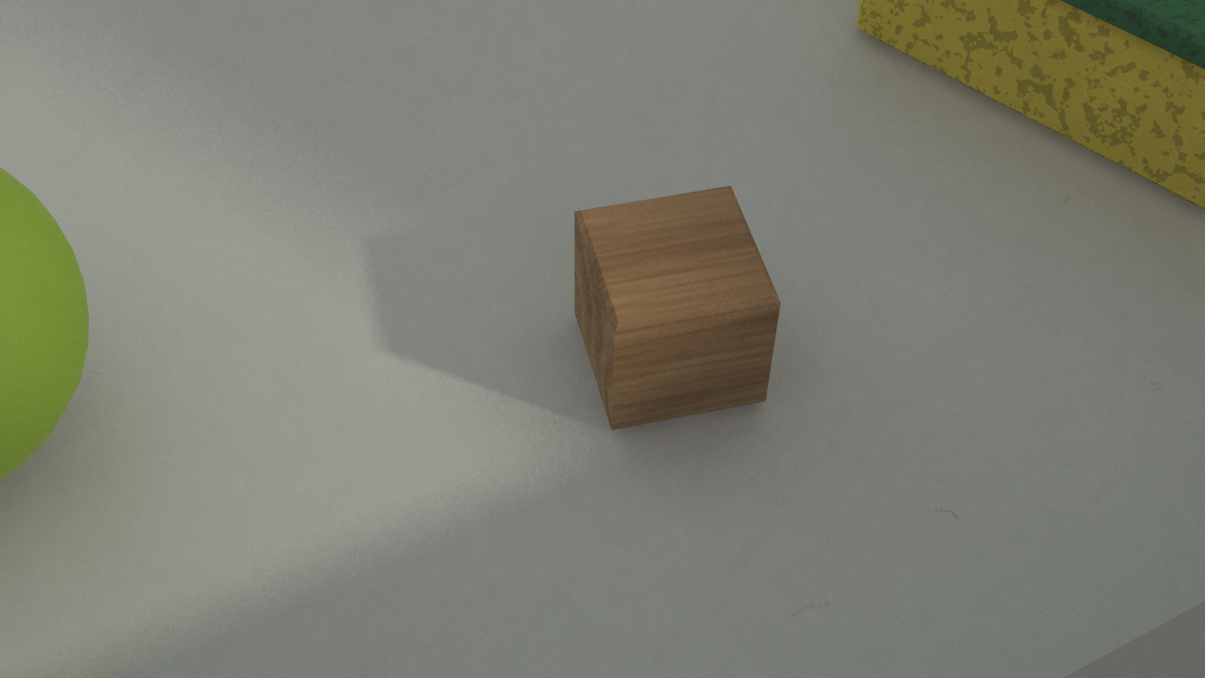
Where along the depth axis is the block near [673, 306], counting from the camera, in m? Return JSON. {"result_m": 0.250}
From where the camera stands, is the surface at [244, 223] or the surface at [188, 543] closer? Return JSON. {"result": "surface at [188, 543]"}
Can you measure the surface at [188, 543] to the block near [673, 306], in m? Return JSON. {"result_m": 0.087}
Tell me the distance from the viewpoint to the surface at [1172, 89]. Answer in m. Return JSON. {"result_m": 0.292}
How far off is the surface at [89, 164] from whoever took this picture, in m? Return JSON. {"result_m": 0.309}
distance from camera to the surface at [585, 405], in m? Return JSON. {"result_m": 0.272}
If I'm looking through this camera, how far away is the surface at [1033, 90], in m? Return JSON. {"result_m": 0.314}
